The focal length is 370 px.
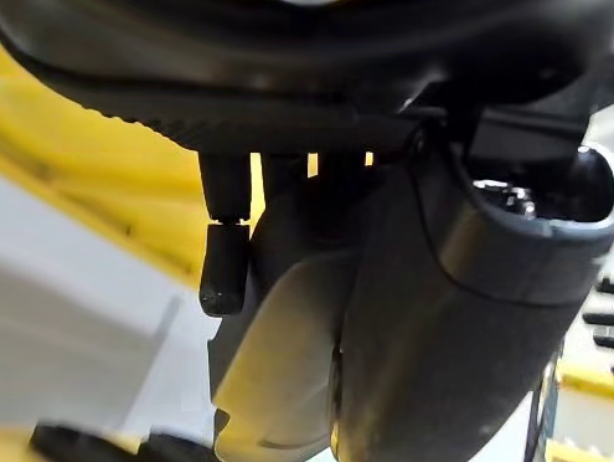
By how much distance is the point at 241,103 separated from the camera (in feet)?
0.21

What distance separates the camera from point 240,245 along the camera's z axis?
0.404 feet

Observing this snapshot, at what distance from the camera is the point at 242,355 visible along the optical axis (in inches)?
4.61

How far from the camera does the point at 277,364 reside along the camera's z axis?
0.11m

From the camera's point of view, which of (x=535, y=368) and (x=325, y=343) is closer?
(x=535, y=368)

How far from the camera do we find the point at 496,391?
71mm

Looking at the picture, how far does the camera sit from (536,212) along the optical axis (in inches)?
2.34

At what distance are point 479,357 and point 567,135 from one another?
0.04m

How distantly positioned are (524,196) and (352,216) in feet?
0.13

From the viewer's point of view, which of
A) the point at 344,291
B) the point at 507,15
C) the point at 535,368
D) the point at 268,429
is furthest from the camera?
the point at 268,429

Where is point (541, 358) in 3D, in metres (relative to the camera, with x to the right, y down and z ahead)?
(0.042, 0.023, 0.068)

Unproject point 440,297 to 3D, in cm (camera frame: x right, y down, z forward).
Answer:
(2.2, 1.1, 6.3)

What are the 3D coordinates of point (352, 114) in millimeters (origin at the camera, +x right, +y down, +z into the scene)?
(8, -19, 63)

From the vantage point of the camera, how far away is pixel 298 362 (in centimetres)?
11.1

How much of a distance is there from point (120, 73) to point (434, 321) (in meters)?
0.07

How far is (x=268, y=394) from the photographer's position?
126 millimetres

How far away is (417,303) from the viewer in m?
0.07

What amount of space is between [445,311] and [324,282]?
0.111 ft

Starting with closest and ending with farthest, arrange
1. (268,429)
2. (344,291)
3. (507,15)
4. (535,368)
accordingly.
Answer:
1. (507,15)
2. (535,368)
3. (344,291)
4. (268,429)

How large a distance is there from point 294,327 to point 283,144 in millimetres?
50

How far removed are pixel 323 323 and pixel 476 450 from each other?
0.04m

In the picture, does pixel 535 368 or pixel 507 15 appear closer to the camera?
pixel 507 15

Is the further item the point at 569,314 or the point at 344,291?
the point at 344,291
